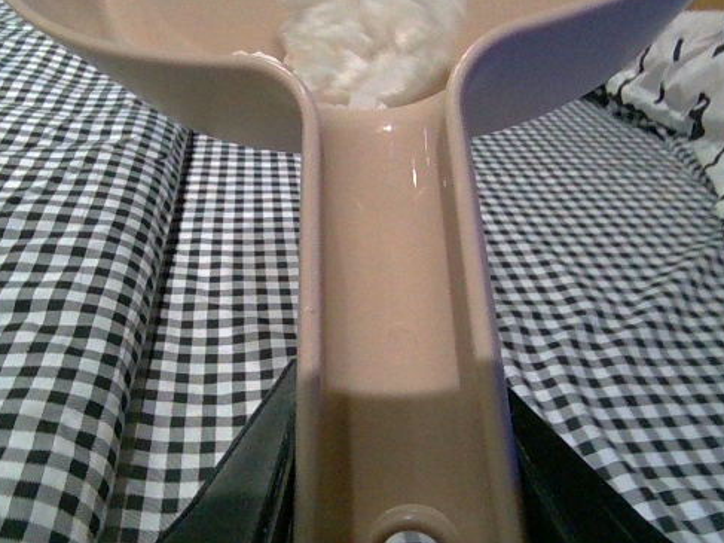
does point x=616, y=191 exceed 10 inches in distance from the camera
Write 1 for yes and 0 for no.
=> 1
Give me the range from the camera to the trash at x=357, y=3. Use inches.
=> 6.5 inches
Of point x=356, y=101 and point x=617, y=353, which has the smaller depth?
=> Point x=356, y=101
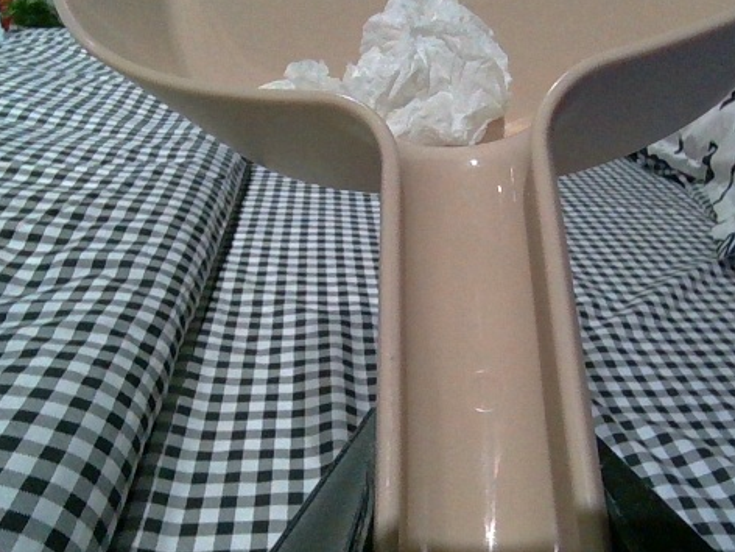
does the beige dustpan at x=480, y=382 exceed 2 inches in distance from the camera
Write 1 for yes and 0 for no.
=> 1
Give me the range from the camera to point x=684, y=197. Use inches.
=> 39.2 inches
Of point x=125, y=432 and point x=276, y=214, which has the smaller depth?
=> Point x=125, y=432
